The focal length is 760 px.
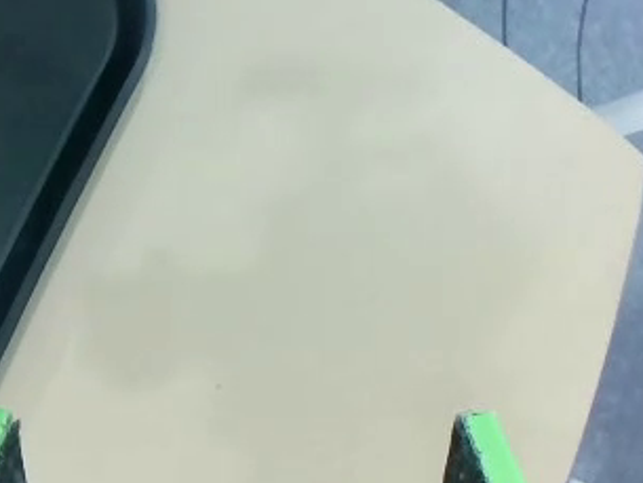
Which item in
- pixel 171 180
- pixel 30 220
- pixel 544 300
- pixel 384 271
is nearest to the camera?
pixel 30 220

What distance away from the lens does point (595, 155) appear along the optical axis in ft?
1.277

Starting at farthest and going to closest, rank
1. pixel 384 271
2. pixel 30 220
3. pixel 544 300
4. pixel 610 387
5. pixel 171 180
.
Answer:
pixel 610 387 > pixel 544 300 > pixel 384 271 > pixel 171 180 > pixel 30 220

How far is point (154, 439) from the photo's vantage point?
0.930 feet

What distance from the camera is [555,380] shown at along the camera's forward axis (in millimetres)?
365

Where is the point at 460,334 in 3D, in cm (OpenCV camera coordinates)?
(6.4, 4.2, 34.3)

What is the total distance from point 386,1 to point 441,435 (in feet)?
0.661

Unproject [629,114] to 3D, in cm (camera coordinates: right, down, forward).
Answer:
(34.3, -13.5, 79.0)

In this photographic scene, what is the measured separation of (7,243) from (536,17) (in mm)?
1456

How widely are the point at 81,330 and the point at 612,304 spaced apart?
268 millimetres

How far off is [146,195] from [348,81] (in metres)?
0.104

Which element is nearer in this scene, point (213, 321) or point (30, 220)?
point (30, 220)

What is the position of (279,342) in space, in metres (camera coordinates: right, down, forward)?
(-0.017, 0.041, 0.307)

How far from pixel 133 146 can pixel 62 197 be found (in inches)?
1.52

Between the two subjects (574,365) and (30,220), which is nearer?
(30,220)

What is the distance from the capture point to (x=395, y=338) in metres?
0.329

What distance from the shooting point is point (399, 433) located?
1.074ft

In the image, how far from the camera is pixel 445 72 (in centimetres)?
35.3

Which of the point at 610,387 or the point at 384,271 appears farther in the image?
the point at 610,387

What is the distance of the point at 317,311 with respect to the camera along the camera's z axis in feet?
1.034

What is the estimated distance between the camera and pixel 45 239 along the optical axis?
26.0 centimetres

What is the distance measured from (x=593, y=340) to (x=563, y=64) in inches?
50.70

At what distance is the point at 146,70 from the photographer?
292 mm
